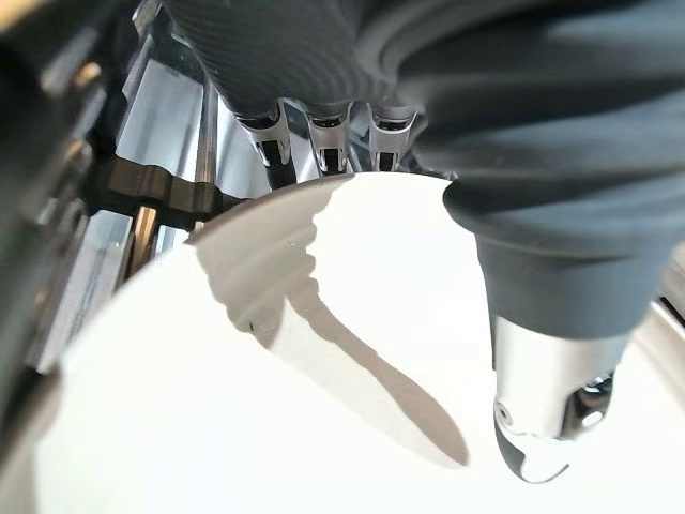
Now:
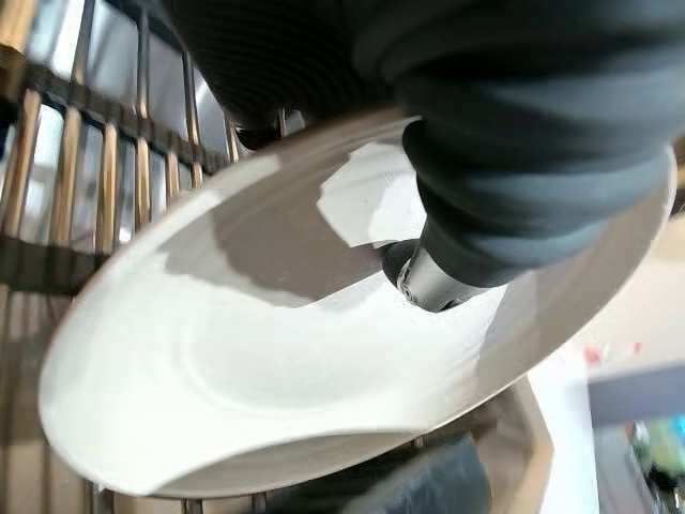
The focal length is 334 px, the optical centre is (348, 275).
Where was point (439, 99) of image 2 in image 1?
on the gripper
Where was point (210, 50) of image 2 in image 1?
on the gripper
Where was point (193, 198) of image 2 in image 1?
moved
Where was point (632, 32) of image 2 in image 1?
on the gripper
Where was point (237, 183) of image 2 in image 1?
moved
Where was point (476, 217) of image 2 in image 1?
on the gripper
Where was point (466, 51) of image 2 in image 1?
on the gripper
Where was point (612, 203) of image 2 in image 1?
moved
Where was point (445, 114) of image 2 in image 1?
on the gripper
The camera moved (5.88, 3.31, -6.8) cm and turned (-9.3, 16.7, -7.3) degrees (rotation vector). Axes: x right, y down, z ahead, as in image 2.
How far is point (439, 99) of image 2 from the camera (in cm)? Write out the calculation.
In image 1: it moves with the camera, so can't triangulate
Depth ≈ 5.1 cm
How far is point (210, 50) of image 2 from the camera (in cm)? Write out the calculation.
In image 1: it moves with the camera, so can't triangulate
Depth ≈ 6.8 cm
